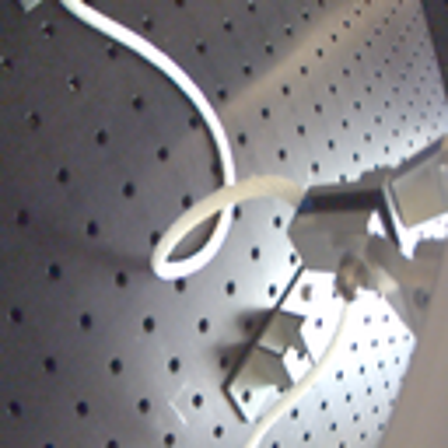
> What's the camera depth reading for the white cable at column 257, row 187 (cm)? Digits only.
14.8
